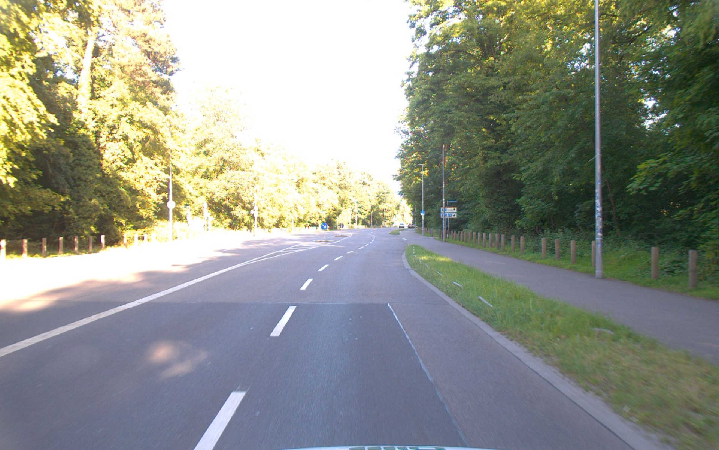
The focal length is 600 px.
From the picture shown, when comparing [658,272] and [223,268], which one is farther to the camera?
[223,268]

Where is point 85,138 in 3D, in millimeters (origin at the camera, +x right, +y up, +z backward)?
(-17083, 4793, -36934)

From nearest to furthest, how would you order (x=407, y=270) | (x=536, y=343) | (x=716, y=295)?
1. (x=536, y=343)
2. (x=716, y=295)
3. (x=407, y=270)

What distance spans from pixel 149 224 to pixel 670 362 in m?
45.3

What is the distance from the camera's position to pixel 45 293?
13281mm

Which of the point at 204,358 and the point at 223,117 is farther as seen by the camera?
the point at 223,117

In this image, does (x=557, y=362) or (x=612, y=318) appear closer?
(x=557, y=362)

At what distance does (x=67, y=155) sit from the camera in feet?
110

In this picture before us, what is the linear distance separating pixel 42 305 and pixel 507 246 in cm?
2523

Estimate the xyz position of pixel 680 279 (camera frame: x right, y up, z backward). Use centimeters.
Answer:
(754, -134, -1448)

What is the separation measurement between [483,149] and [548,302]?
87.3 ft

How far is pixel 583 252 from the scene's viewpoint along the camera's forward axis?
21.9 m

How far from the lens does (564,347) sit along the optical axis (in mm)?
7268

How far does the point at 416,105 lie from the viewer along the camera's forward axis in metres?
35.8

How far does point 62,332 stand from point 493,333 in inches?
242

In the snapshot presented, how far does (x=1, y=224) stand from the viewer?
26975mm

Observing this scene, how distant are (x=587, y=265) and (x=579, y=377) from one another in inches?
554

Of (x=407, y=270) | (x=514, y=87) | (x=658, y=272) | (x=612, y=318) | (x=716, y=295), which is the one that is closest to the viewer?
(x=612, y=318)

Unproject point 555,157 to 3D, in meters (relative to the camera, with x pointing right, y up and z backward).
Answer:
(7.39, 2.38, -23.56)

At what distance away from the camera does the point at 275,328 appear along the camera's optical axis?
8972 millimetres

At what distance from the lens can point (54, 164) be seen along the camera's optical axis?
3415cm

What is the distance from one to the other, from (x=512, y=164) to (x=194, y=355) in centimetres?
2872

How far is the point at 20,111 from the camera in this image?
1817 cm
